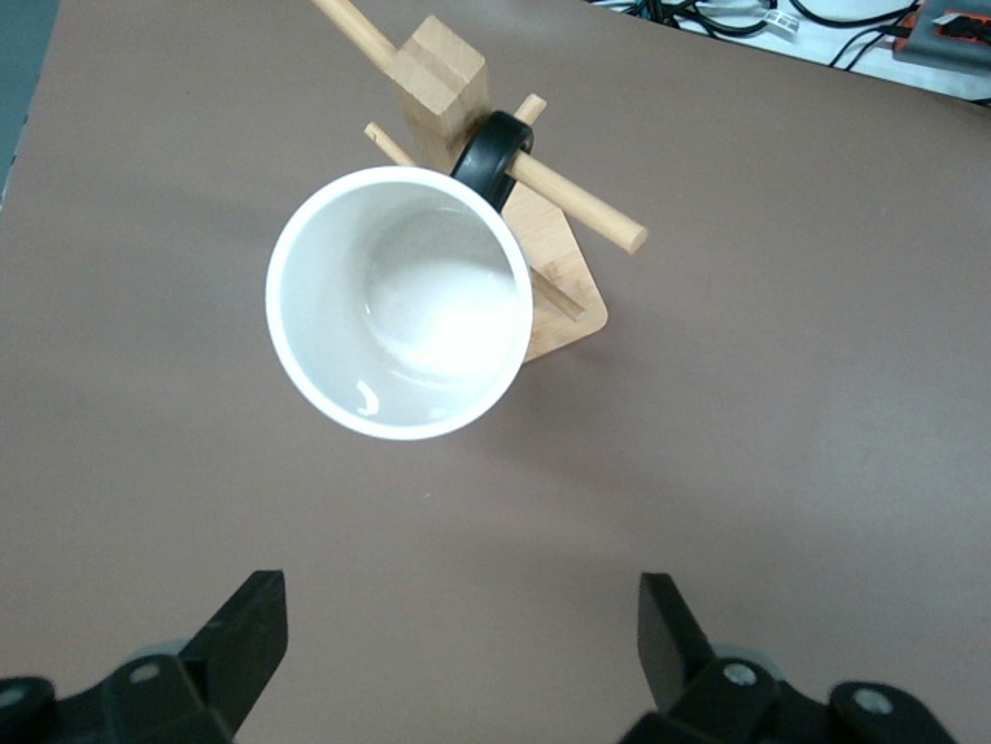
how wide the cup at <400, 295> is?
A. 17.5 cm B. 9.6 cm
B.
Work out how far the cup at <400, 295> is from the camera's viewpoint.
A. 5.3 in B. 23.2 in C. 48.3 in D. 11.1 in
D.
